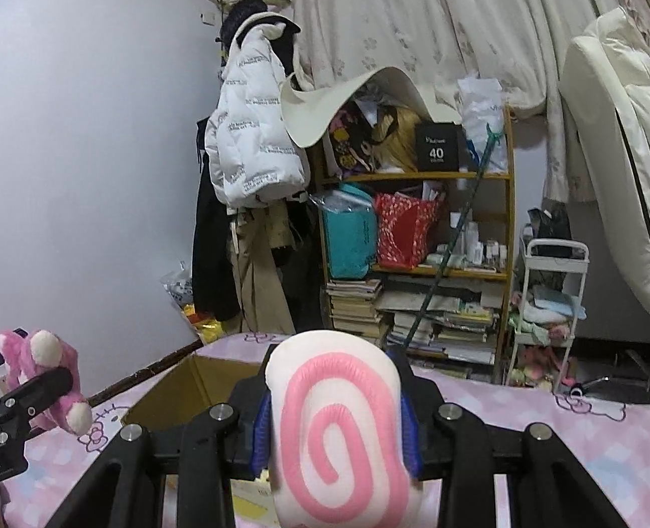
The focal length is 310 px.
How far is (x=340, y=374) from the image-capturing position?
9.0 cm

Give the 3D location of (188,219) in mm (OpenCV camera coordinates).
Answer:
(-606, -199, 1276)

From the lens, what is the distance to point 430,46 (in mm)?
1029

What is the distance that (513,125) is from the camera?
37.10 inches

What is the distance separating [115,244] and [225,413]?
1.248 metres

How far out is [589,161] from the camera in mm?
699

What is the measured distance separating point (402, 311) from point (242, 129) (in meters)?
0.830

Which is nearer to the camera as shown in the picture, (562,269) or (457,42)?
(562,269)

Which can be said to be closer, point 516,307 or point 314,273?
point 516,307

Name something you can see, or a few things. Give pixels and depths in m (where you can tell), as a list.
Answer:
- box (175,392): 0.327 m
- bear (42,367)
- swirl-roll cushion (342,442): 0.078 m
- pink Hello Kitty bedspread (588,442)

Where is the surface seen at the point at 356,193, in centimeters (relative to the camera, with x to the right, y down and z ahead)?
(10.8, -24.4, 105.2)

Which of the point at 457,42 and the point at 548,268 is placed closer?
the point at 548,268

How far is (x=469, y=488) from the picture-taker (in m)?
0.045

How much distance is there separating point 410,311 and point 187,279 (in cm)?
89.4

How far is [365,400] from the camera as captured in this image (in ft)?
0.278

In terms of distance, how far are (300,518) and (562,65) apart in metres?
1.301

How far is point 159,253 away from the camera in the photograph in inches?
46.51

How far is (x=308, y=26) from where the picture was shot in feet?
3.689
